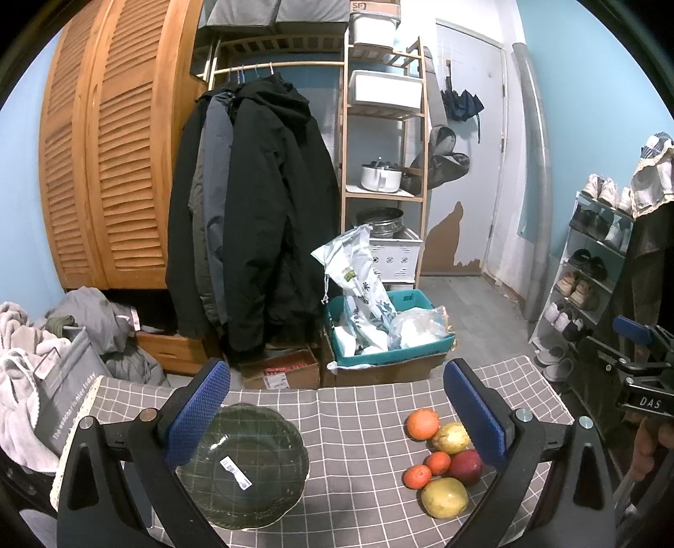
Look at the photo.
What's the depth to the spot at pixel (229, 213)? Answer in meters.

approx. 0.572 m

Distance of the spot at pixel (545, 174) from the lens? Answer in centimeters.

approx. 109.0 cm

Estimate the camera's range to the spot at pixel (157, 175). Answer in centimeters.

approx. 56.0 cm

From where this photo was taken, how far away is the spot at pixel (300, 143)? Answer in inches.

approx. 30.2 in

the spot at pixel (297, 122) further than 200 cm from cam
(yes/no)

no

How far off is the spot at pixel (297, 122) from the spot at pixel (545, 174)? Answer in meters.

approx. 1.482 m

